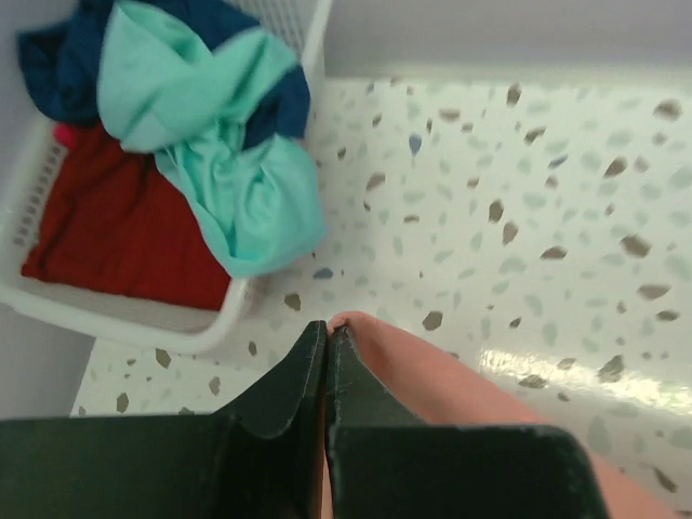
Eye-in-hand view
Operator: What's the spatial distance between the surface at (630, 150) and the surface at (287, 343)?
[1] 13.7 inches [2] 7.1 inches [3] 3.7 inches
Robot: 1
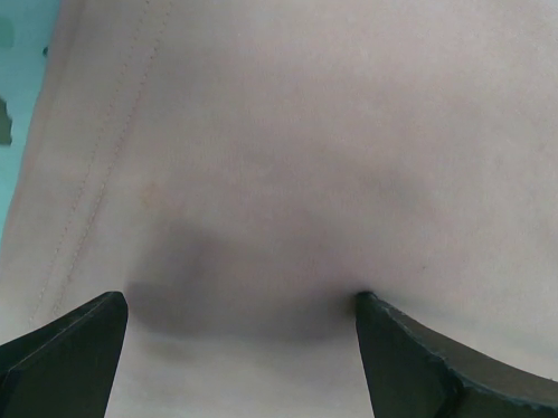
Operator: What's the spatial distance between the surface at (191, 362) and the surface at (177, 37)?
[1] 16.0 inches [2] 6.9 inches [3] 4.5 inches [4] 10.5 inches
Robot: 3
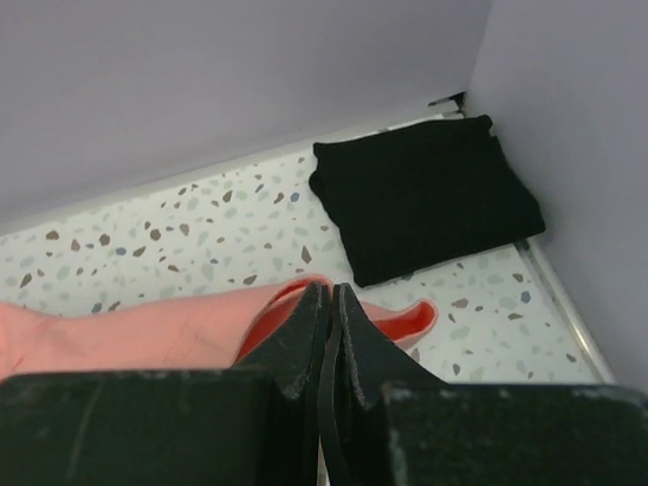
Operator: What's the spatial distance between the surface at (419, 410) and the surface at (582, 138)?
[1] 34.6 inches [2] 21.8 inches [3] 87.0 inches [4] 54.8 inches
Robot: 2
